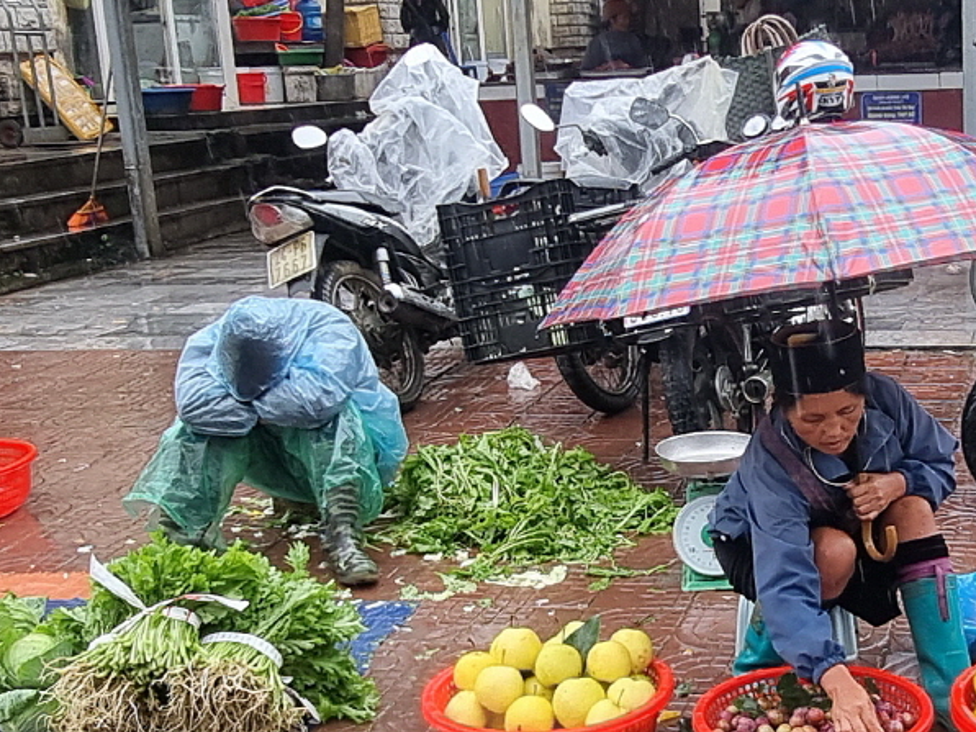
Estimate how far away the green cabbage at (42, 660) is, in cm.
358.6
